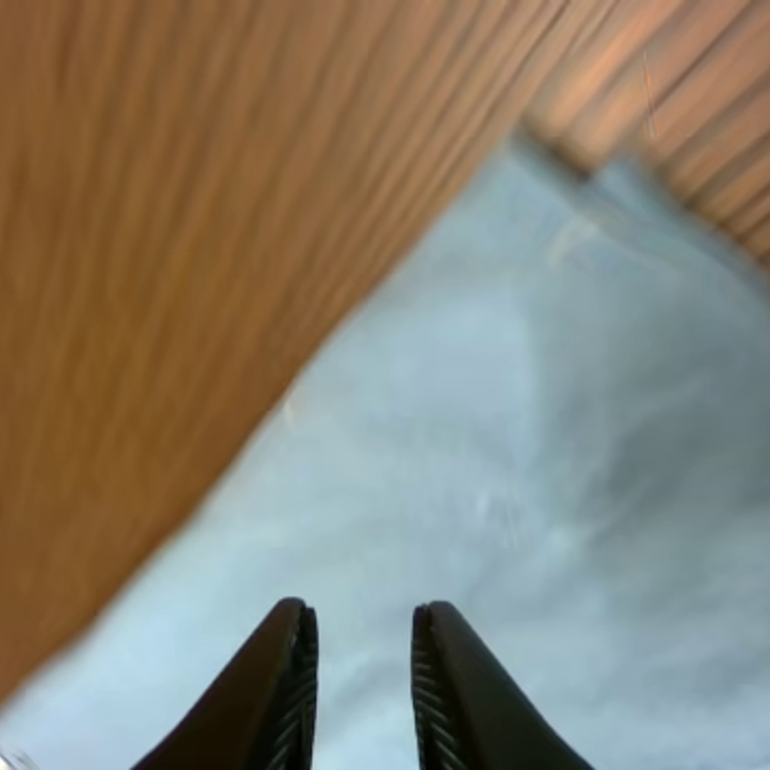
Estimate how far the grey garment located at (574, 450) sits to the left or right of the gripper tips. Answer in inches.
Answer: Right: 2.0 inches.
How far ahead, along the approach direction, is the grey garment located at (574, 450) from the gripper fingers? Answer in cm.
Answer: About 7.4 centimetres.
